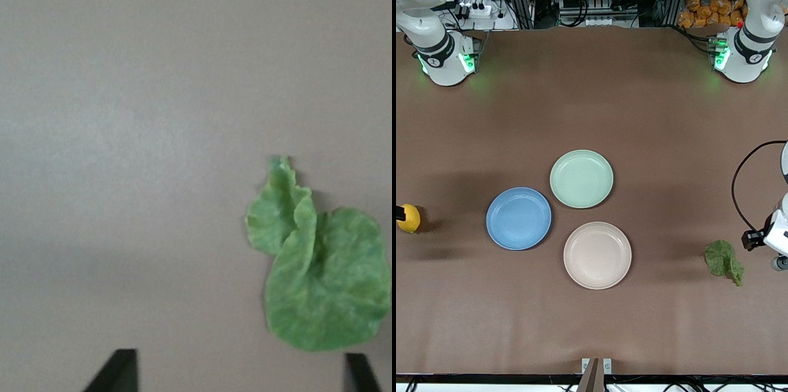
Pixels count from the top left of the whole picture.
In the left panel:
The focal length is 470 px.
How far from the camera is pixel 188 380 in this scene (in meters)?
0.346

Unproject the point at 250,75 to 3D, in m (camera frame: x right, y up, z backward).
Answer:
(0.040, 0.086, -0.332)

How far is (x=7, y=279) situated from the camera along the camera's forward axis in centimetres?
37.0

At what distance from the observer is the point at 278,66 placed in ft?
1.075

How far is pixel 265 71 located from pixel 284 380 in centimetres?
22.5

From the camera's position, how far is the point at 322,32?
0.321 m

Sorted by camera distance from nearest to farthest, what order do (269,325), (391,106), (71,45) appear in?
(391,106)
(269,325)
(71,45)

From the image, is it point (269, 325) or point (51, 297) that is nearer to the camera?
point (269, 325)

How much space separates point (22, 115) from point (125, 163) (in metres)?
0.084

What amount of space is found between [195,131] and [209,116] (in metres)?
0.014

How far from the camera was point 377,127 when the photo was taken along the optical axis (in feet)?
1.034

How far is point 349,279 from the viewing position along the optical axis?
12.46 inches

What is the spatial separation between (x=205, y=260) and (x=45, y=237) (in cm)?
12.1

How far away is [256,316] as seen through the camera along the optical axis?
0.335 m

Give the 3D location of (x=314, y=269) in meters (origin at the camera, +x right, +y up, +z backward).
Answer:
(0.085, -0.052, -0.323)

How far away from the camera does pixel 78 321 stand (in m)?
0.361

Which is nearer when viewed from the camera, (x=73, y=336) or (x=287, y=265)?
(x=287, y=265)
